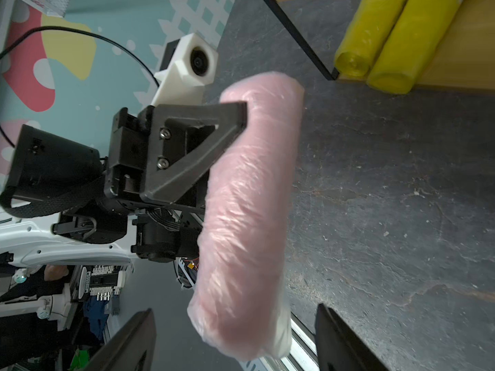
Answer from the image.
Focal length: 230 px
(1) If the wrist rolled 180 degrees so the camera is upside down, would the outermost yellow roll at x=427, y=16 show up to the right or left of the pink roll at x=240, y=312?
Solution: left
(2) Which way should the outermost yellow roll at x=427, y=16 slide to reach the farther side edge of the photo, left or right?
Solution: left
(3) If a function returns true when its first argument is nearer the camera, does `check(the pink roll at x=240, y=312, the outermost yellow roll at x=427, y=16)` return true?
Solution: yes
